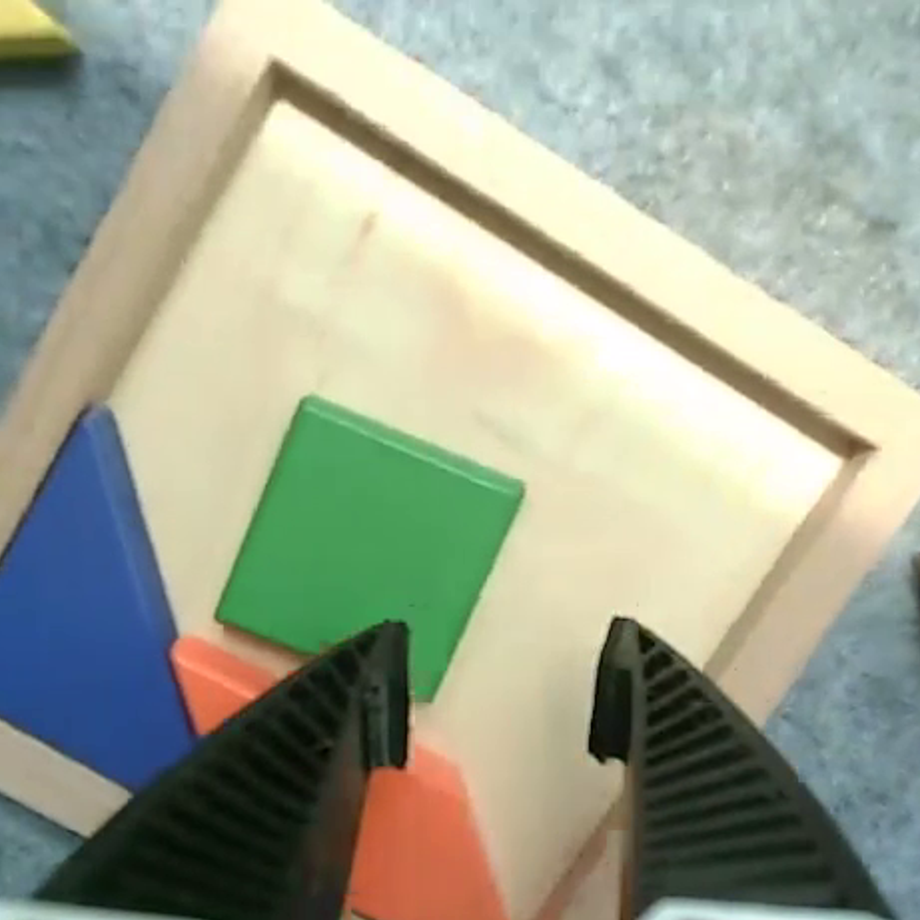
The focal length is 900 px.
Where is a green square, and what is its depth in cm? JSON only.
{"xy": [372, 541], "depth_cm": 13.1}
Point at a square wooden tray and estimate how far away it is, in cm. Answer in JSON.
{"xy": [607, 256], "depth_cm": 12.6}
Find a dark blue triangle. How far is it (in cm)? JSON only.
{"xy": [56, 639], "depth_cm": 13.3}
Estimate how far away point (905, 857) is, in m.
0.150
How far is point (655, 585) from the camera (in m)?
0.140
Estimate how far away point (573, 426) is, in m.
0.136
